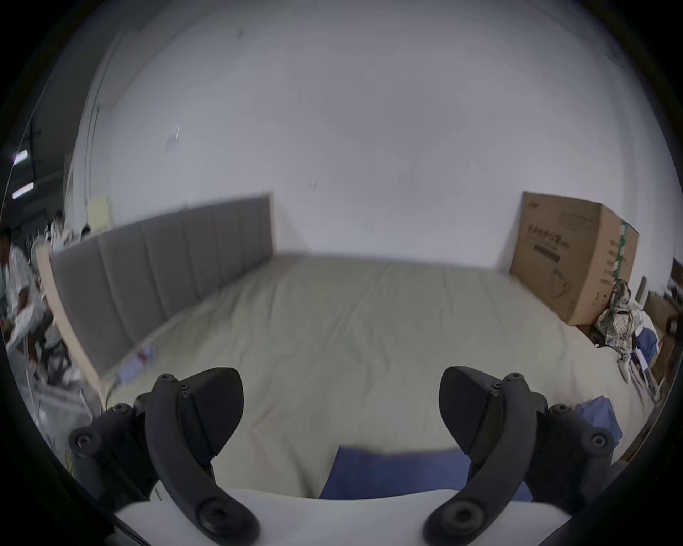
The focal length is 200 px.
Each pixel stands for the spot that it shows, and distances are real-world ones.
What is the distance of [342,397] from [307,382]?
3.12 inches

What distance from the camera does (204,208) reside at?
64.2 centimetres

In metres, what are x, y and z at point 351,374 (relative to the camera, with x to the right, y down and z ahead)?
(0.021, 0.213, 0.394)

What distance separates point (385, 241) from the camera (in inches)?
43.34

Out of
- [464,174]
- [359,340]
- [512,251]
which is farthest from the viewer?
[512,251]

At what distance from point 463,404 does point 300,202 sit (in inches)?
47.13

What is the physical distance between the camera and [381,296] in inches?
27.76

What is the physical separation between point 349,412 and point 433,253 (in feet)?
3.200

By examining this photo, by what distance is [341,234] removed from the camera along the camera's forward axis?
1144 mm

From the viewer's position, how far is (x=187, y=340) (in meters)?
0.448

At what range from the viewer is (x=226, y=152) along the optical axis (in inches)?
42.36

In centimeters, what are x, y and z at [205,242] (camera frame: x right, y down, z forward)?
(-53.2, -12.1, 66.3)

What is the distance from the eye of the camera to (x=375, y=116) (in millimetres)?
841

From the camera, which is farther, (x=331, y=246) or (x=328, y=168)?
(x=331, y=246)

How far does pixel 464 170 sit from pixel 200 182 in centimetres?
177.8

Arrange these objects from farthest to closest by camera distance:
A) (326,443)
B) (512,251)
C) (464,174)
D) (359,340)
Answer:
(512,251) > (464,174) > (359,340) > (326,443)

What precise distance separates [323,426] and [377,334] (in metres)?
0.286

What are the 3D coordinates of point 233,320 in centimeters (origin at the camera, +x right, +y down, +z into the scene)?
(-33.3, 14.5, 55.4)

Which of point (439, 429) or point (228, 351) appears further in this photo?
point (228, 351)

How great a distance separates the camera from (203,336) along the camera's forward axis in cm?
47.3

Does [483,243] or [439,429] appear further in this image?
[483,243]

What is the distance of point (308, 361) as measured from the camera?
426 millimetres

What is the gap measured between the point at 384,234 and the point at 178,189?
5.696 ft
